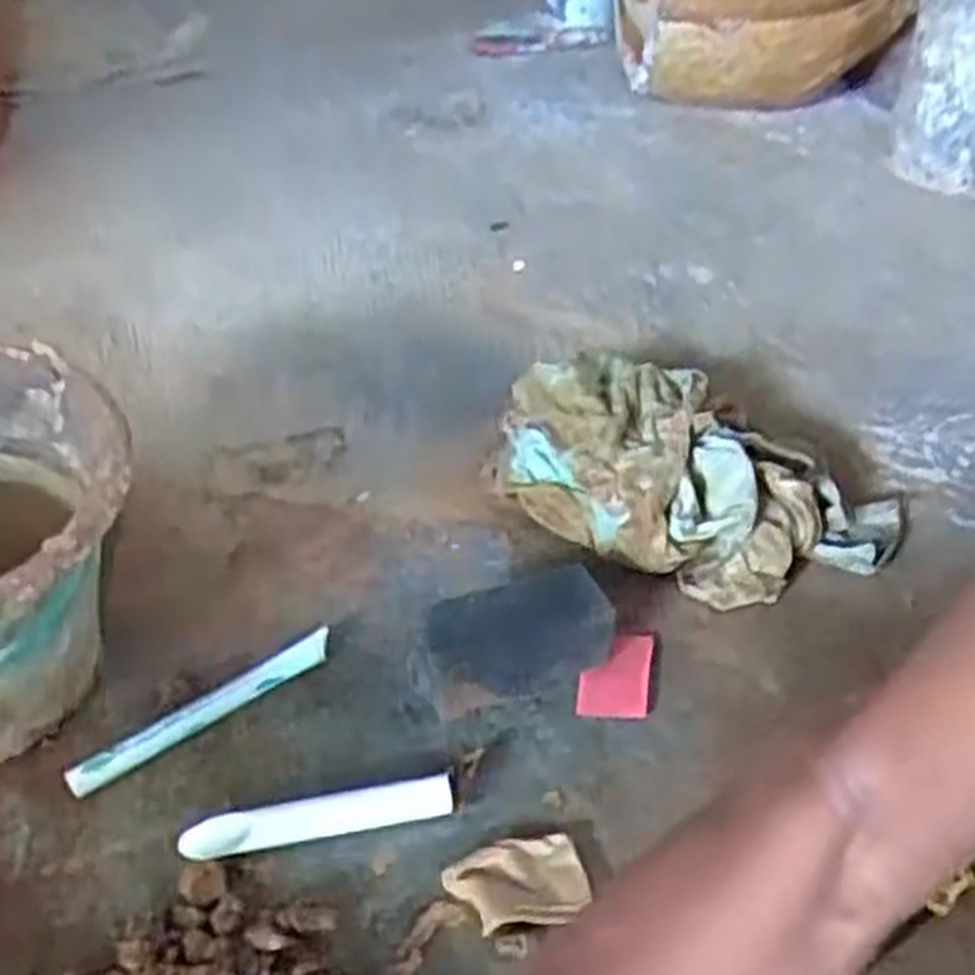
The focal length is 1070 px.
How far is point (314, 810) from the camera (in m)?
0.598
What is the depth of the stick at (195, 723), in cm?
66.3
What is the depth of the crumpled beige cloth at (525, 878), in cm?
59.0
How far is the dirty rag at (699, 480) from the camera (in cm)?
81.3
